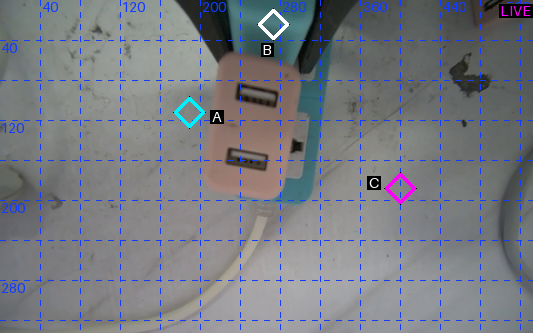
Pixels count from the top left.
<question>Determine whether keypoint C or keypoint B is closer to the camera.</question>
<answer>The nearer to the camera, of keypoint C and keypoint B, is keypoint B.</answer>
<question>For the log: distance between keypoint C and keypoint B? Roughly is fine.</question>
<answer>Going straight from keypoint C to keypoint B covers 14 cm.</answer>
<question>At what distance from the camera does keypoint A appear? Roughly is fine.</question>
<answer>Looking through the camera, keypoint A is about 13 cm away.</answer>
